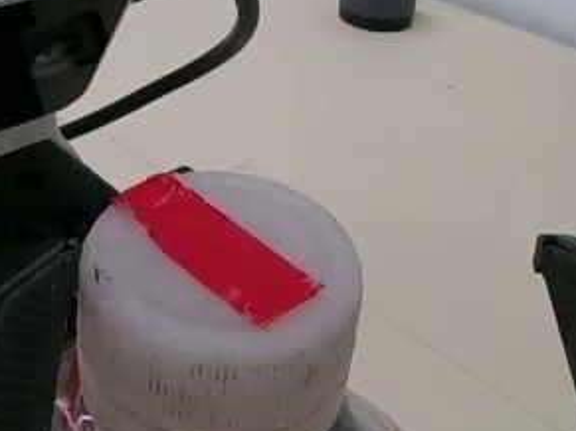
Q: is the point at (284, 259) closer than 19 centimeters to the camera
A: yes
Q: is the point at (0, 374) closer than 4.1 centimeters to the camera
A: no
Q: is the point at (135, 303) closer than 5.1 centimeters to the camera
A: no
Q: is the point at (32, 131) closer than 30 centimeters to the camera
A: yes
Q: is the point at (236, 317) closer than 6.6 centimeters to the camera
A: no
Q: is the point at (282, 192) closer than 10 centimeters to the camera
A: no
